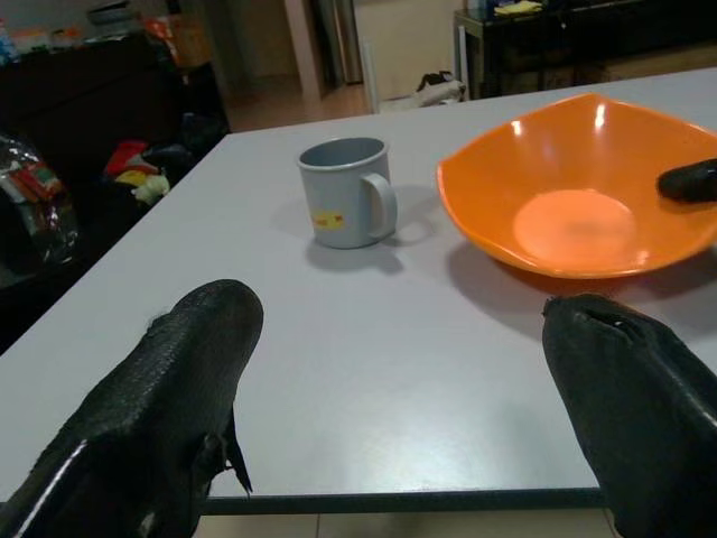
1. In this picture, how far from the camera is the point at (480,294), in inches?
Somewhere near 13.3 in.
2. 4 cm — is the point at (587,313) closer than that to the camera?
No
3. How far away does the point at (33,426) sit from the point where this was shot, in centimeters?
28.9 cm, roughly.
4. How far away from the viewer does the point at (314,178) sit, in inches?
Its depth is about 15.0 in.
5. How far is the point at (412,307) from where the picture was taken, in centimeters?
It's 33.6 cm away.
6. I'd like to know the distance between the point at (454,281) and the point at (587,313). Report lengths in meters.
I'd say 0.270 m.
